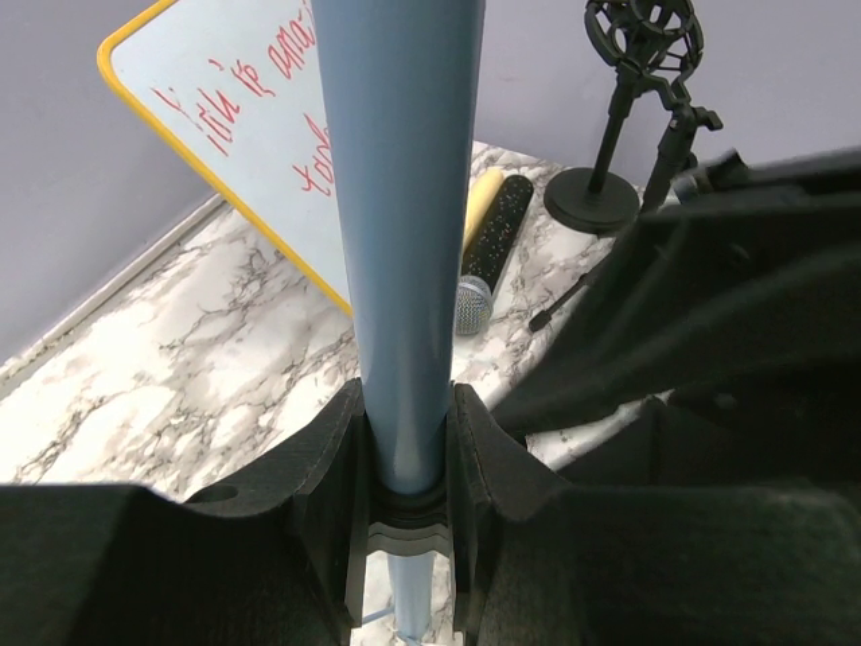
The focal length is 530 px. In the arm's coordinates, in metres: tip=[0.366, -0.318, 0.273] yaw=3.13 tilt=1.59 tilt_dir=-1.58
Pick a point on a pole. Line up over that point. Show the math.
Pole: at (398, 61)
Where the gripper would land: (412, 615)
Gap right in the image: about -0.001 m
Gap up in the image: about -0.021 m (measured parallel to the ground, though from here the point appears above the landing spot)
Image right, in the arm's axes = (cos(yaw), sin(yaw)) = (cos(3.13), sin(3.13)) = (-1.000, 0.012)
Image up, in the arm's axes = (-sin(yaw), cos(yaw)) = (-0.012, -1.000)
Move = gap right * image right + gap up * image up = -0.001 * (-1.000, 0.012) + (-0.021) * (-0.012, -1.000) = (0.001, 0.021) m
Goal = tip + move = (0.366, -0.318) + (0.001, 0.021) = (0.367, -0.297) m
Distance to move = sqrt(0.001^2 + 0.021^2) = 0.021 m
Already lined up (within 0.02 m)? 0.021 >= 0.02, so no
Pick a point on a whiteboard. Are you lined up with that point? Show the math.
Whiteboard: at (219, 73)
Where the gripper would land: (412, 615)
Gap right in the image: about -0.159 m
Gap up in the image: about 0.328 m
Image right, in the arm's axes = (cos(yaw), sin(yaw)) = (cos(3.13), sin(3.13)) = (-1.000, 0.012)
Image up, in the arm's axes = (-sin(yaw), cos(yaw)) = (-0.012, -1.000)
Move = gap right * image right + gap up * image up = -0.159 * (-1.000, 0.012) + 0.328 * (-0.012, -1.000) = (0.155, -0.330) m
Goal = tip + move = (0.366, -0.318) + (0.155, -0.330) = (0.521, -0.648) m
Distance to move = sqrt(0.155^2 + (-0.330)^2) = 0.365 m
Lined up (within 0.02 m)? 0.365 >= 0.02, so no
